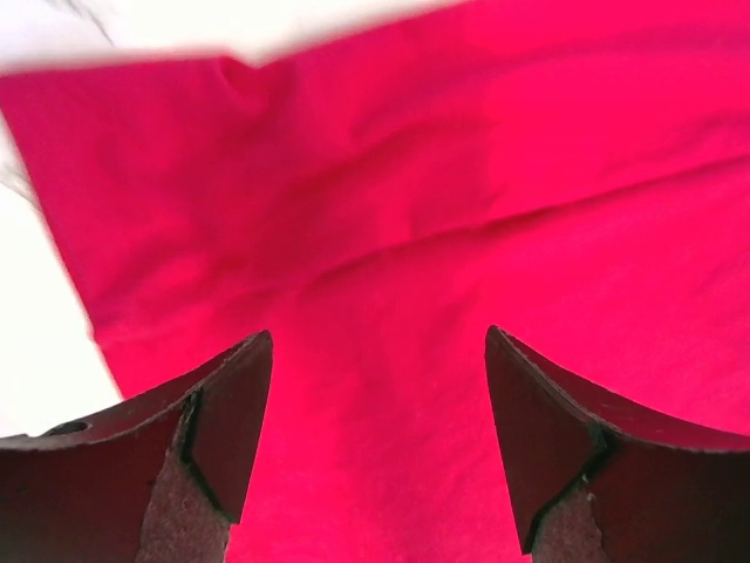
Tell me which way, left or right, the TCP should go for the red cloth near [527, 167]. Tell me briefly.
Answer: Right, I think.
What forward advance puts the fingertips level with the red cloth? Tell me briefly.
Answer: 8.7 cm ahead.
